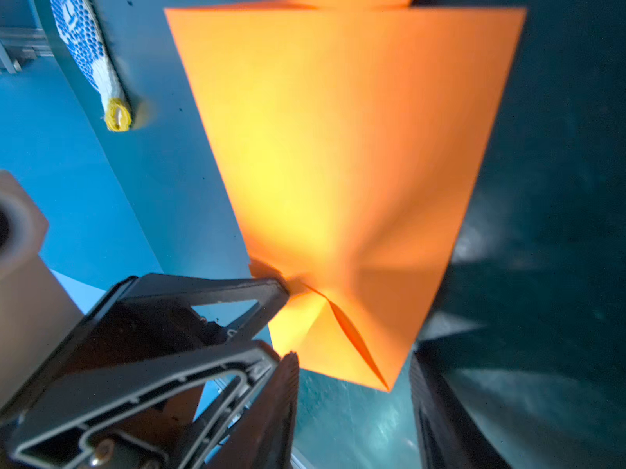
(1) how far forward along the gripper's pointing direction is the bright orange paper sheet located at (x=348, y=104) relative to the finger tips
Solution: 13 mm
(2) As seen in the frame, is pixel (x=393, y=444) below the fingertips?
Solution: yes
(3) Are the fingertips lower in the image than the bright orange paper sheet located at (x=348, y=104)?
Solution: yes
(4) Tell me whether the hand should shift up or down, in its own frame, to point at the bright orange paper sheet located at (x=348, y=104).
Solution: up
